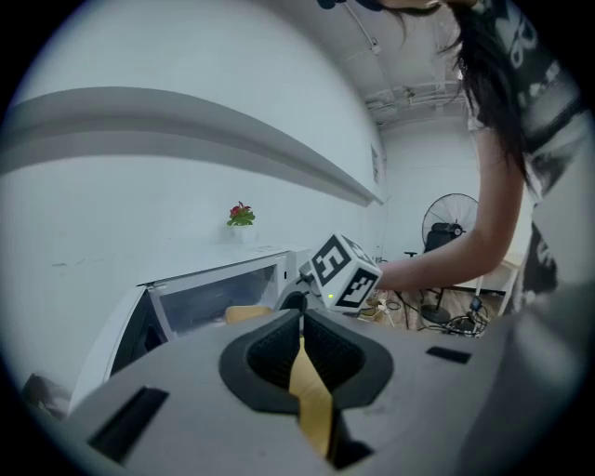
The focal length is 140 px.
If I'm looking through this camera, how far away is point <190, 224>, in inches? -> Approx. 18.4 in.
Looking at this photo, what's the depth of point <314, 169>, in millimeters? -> Approx. 1016 mm.
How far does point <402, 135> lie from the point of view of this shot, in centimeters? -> Approx. 201.4 cm.
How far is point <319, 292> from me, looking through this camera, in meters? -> Approx. 0.185 m.
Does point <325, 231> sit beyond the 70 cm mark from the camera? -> Yes.
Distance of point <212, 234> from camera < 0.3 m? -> No.
